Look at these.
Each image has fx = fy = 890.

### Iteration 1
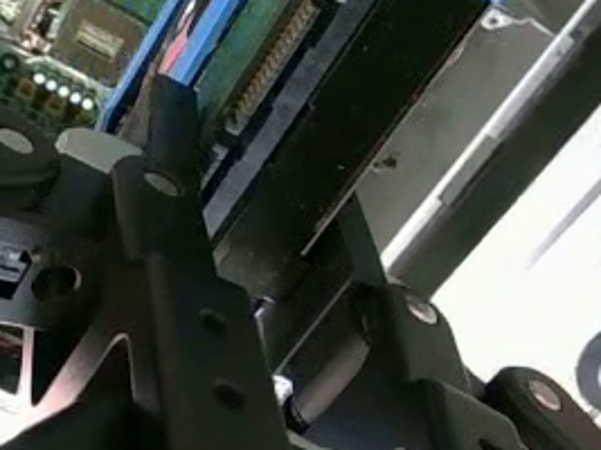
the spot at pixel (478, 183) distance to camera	0.350 metres
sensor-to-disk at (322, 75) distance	0.126 metres
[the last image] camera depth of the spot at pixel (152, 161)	0.119 metres

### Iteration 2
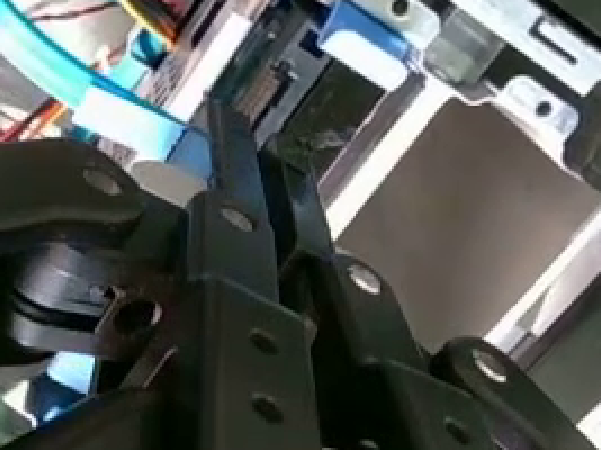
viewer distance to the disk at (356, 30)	0.162 metres

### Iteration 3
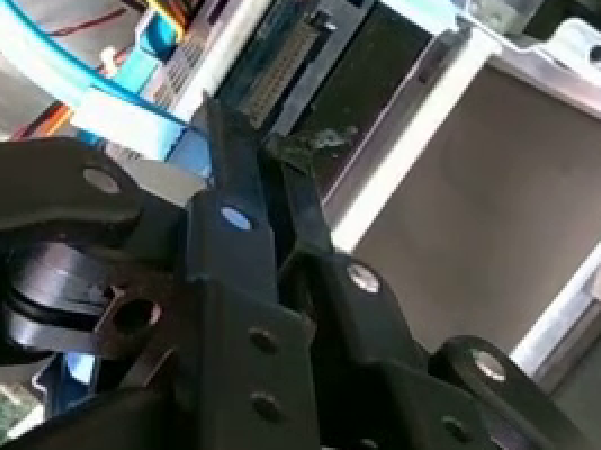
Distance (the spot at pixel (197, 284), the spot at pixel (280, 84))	0.074 metres
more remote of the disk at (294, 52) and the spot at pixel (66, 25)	the spot at pixel (66, 25)
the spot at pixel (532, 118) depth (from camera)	0.249 metres
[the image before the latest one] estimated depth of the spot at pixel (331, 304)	0.119 metres
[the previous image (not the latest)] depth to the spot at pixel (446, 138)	0.295 metres
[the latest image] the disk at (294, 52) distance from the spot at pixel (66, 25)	0.159 metres
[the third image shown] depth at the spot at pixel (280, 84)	0.166 metres
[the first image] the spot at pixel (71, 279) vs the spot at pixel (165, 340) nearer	the spot at pixel (165, 340)
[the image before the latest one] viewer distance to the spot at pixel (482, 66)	0.175 metres
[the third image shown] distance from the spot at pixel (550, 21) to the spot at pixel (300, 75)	0.046 metres
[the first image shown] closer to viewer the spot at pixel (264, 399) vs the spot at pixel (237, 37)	the spot at pixel (264, 399)
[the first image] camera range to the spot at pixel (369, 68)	0.125 metres
